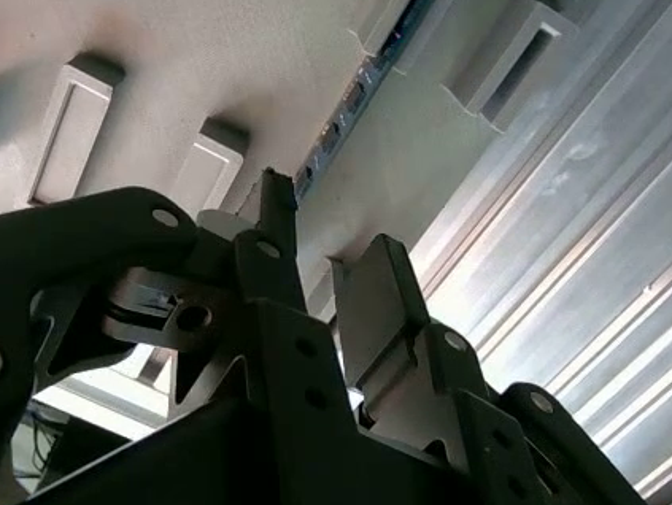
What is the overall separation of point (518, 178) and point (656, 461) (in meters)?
0.17

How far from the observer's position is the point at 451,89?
0.21 meters

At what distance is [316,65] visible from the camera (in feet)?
0.69

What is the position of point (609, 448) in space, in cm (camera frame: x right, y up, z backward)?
(12.8, -9.2, -30.3)

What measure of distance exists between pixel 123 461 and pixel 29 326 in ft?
0.07

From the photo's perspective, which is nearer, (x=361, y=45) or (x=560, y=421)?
(x=560, y=421)

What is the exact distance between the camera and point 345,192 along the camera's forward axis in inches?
9.10

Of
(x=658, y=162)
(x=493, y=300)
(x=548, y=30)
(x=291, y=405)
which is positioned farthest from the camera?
(x=493, y=300)

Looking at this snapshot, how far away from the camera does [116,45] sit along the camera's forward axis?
0.20 metres

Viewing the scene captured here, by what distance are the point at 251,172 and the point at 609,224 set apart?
135 millimetres

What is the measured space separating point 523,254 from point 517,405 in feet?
0.45

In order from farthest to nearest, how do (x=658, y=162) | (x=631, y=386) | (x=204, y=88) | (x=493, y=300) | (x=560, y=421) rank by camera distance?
(x=631, y=386) → (x=493, y=300) → (x=658, y=162) → (x=204, y=88) → (x=560, y=421)

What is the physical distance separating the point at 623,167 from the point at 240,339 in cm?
18.7

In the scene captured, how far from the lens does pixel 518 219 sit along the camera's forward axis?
0.24 m

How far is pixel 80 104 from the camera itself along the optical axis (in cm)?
20.2

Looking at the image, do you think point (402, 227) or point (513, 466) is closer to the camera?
point (513, 466)

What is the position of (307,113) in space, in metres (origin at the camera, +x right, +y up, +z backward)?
(-0.010, 0.047, -0.216)

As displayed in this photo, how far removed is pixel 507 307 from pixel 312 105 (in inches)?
4.59

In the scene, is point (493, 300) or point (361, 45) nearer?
point (361, 45)

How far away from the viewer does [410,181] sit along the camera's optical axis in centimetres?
23.0

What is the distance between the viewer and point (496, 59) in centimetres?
19.2

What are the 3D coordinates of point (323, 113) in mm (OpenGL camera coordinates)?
(-5, 47, -217)

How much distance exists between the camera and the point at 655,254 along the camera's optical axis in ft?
0.83
